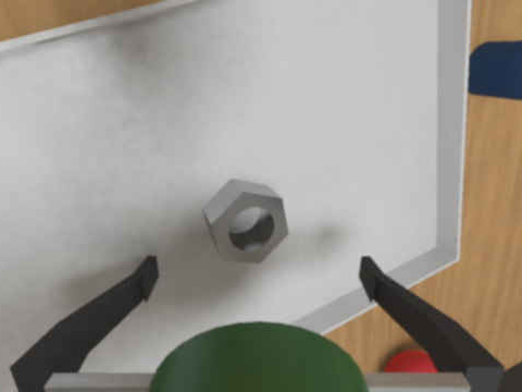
Looking through the camera, the cylinder at (517, 69) is about 18.6 centimeters away.
Of the two, the tray at (153, 146) and the nut at (255, 235), the farther is the nut.
Measured in 3D, the distance from the nut at (255, 235) to the cylinder at (517, 69) is 17.3 centimeters.
Pixel (382, 331) has a depth from the camera of 28.7 centimeters.
The distance from the camera to pixel (228, 223) comes out to 16.5 centimeters.
Pixel (353, 31) is at a depth of 17.4 centimeters.
